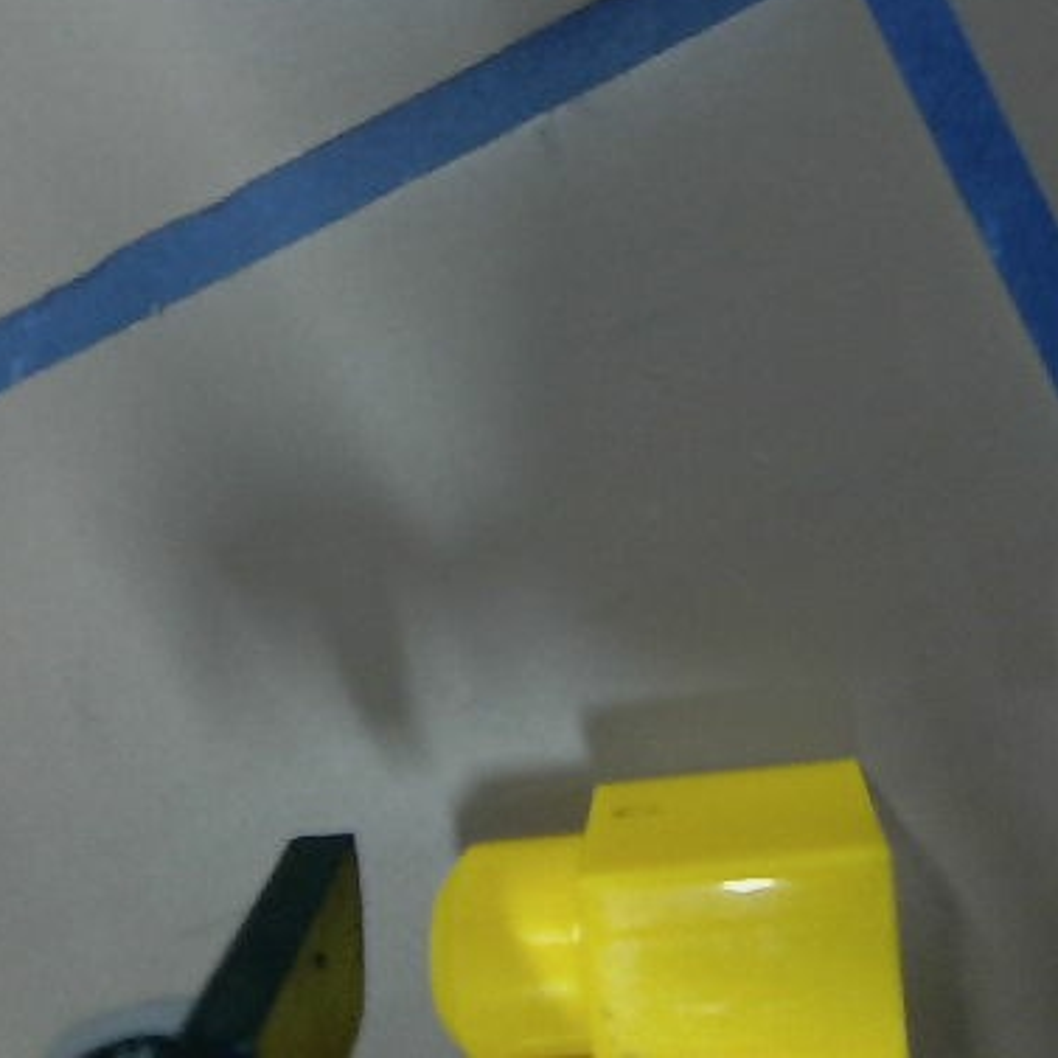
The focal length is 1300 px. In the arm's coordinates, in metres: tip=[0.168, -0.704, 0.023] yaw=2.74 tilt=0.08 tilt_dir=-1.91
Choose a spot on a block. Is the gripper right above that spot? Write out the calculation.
Block: at (674, 919)
Going straight down, the gripper lands at: (765, 856)
Error right in the picture ≈ -0.012 m
Error up in the picture ≈ -0.006 m
Picture right, in the arm's axes = (cos(yaw), sin(yaw)) = (cos(2.74), sin(2.74)) = (-0.920, 0.391)
Picture up, in the arm's axes = (-sin(yaw), cos(yaw)) = (-0.391, -0.920)
Move = error right × picture right + error up × picture up = -0.012 × (-0.920, 0.391) + (-0.006) × (-0.391, -0.920) = (0.013, 0.001) m
Goal = tip + move = (0.168, -0.704) + (0.013, 0.001) = (0.181, -0.703) m
Distance to move = √(0.013² + 0.001²) = 0.013 m
Lined up (within 0.02 m)? 0.013 < 0.02, so yes
